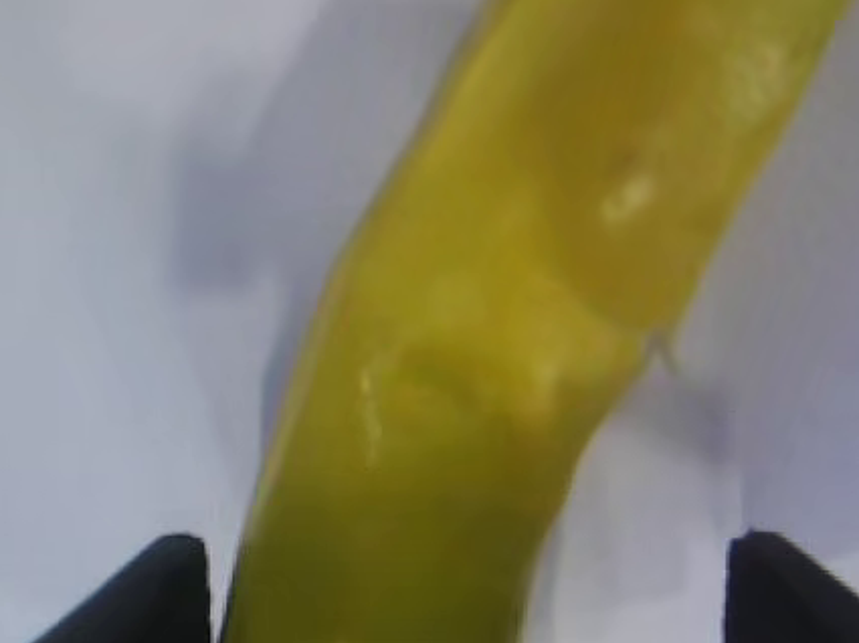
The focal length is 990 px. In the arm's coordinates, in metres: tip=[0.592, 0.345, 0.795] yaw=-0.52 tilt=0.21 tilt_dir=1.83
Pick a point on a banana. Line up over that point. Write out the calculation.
Banana: pixel (510, 334)
Spot straight below the gripper: (466, 605)
Error right in the image ~ 0.006 m
Error up in the image ~ 0.037 m
Image right, in the arm's axes = (cos(yaw), sin(yaw)) = (cos(-0.52), sin(-0.52)) = (0.868, -0.497)
Image up, in the arm's axes = (-sin(yaw), cos(yaw)) = (0.497, 0.868)
Move = error right * image right + error up * image up = 0.006 * (0.868, -0.497) + 0.037 * (0.497, 0.868) = (0.024, 0.029) m
Target = tip + move = (0.592, 0.345) + (0.024, 0.029) = (0.616, 0.374) m
Distance to move = sqrt(0.024**2 + 0.029**2) = 0.038 m
Already lined up (within 0.02 m)? 0.038 >= 0.02, so no
